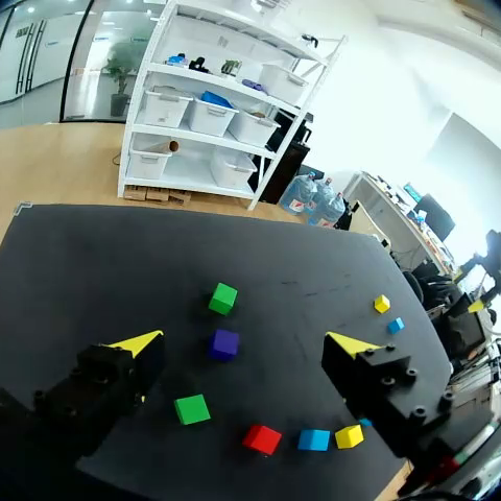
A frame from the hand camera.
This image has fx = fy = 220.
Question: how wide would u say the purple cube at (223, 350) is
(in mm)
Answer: Approximately 32 millimetres.

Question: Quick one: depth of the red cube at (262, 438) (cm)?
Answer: Approximately 18.4 centimetres.

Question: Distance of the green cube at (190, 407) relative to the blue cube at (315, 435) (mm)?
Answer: Approximately 166 millimetres.

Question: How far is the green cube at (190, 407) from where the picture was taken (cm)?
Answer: Approximately 18.5 centimetres.

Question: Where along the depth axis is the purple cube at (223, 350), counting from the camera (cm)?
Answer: Approximately 24.7 centimetres.

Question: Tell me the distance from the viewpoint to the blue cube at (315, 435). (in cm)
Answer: Approximately 20.0 centimetres.

